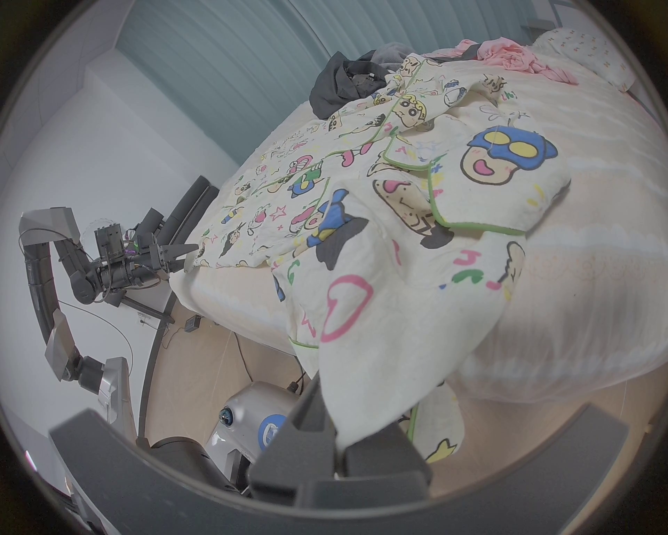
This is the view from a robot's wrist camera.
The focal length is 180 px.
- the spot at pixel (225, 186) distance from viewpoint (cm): 63
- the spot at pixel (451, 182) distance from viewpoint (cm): 8
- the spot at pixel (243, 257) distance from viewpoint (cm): 21
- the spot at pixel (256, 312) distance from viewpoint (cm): 17
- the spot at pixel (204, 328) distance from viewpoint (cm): 104
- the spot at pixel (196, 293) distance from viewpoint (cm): 29
